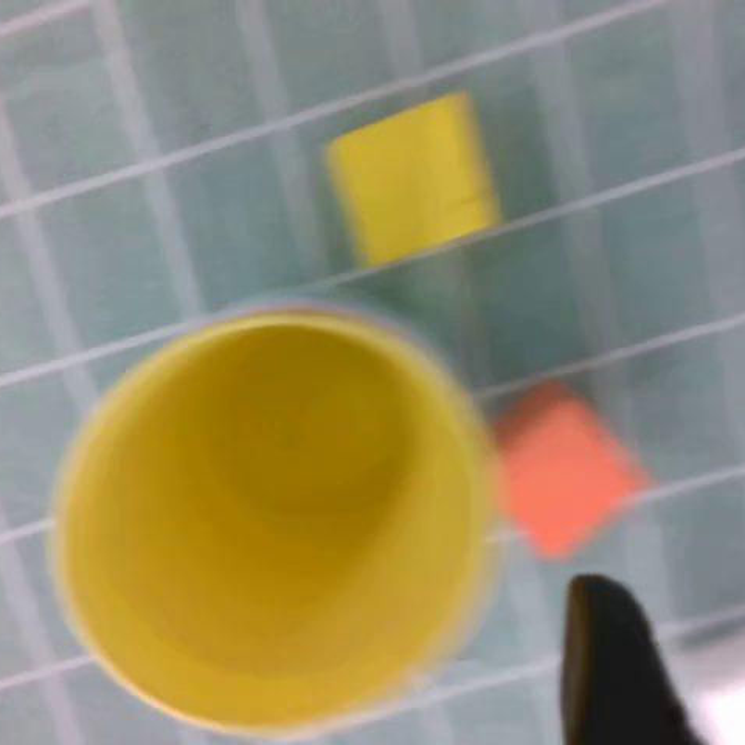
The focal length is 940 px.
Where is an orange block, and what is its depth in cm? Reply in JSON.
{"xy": [570, 474], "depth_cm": 29.0}
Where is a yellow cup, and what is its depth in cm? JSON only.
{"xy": [281, 474], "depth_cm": 30.0}
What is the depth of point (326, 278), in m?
0.310
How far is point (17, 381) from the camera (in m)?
0.317
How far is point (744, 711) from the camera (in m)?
0.317
